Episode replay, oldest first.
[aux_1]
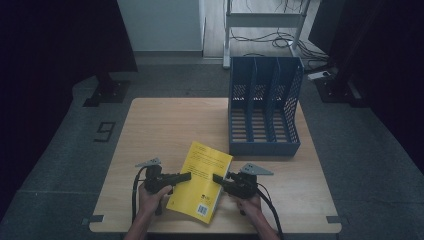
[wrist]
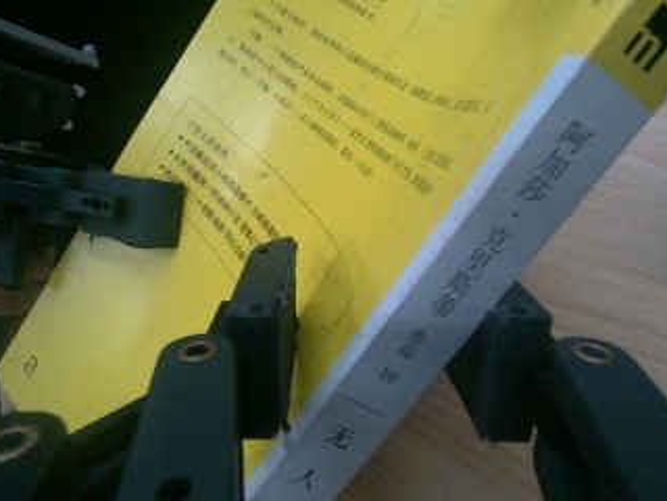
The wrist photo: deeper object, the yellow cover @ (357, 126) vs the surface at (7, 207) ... The surface at (7, 207).
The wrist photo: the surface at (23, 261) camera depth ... 18.2 centimetres.
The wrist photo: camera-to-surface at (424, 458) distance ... 15.9 centimetres.
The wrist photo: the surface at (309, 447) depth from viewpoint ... 8.0 centimetres.
